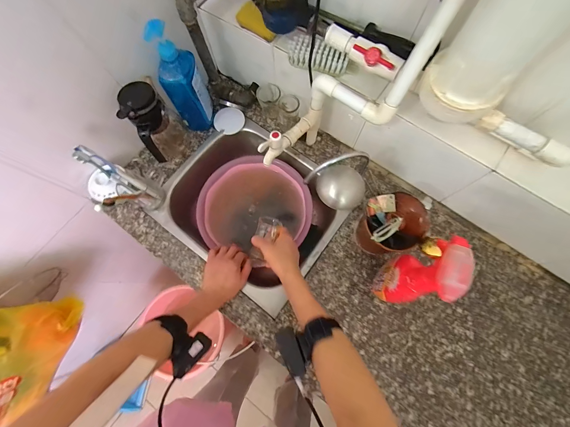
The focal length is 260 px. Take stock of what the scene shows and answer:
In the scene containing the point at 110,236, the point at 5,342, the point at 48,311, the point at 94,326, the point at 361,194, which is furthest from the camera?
the point at 94,326

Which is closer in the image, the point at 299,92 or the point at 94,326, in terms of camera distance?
the point at 299,92

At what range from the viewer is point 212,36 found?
2.263 ft

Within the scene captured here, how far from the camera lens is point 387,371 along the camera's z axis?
0.535 metres

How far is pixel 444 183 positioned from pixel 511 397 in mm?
461

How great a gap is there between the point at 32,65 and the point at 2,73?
42 millimetres

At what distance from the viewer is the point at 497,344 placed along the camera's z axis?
0.555 meters

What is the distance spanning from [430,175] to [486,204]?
150mm

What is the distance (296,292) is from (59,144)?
0.585 m

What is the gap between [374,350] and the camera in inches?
21.60

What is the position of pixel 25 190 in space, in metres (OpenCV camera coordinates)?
(-0.555, -0.050, 0.550)

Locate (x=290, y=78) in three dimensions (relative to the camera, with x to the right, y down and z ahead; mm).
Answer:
(15, -340, 646)

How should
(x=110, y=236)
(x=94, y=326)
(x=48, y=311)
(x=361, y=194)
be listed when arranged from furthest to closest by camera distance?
1. (x=94, y=326)
2. (x=110, y=236)
3. (x=48, y=311)
4. (x=361, y=194)

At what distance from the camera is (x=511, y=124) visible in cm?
40.1

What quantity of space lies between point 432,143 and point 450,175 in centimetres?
8.8

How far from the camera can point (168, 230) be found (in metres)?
0.631

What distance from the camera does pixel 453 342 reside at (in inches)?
21.86

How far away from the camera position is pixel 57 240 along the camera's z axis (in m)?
0.638

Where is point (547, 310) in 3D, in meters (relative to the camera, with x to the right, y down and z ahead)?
(0.594, 0.220, 0.582)

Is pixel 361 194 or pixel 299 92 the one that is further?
pixel 299 92

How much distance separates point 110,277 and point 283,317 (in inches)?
28.34

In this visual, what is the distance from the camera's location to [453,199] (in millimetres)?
627
